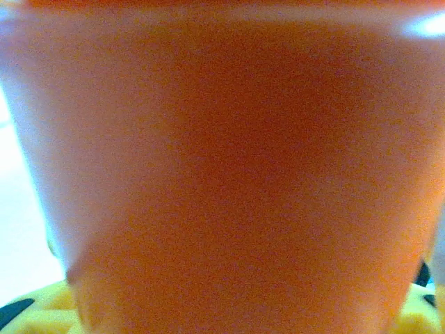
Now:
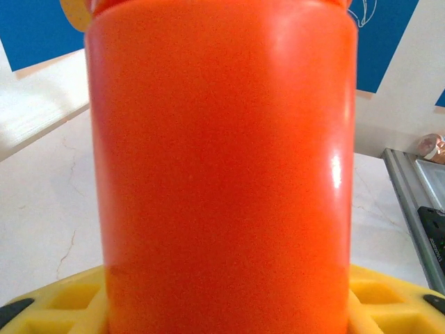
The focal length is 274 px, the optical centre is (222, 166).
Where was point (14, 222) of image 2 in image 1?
out of view
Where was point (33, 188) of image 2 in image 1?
out of view
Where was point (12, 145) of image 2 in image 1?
out of view
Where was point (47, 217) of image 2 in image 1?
out of view
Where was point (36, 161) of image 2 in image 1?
out of view
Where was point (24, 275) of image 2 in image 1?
out of view
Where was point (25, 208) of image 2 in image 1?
out of view
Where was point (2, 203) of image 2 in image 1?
out of view
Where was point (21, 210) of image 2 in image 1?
out of view
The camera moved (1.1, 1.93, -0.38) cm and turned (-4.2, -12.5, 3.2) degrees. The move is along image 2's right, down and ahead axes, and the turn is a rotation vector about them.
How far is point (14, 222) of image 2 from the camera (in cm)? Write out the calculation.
Match in image 1: out of view, so can't triangulate
Estimated depth ≈ 38.0 cm
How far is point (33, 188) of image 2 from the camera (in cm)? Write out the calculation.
Match in image 1: out of view, so can't triangulate
Estimated depth ≈ 43.5 cm
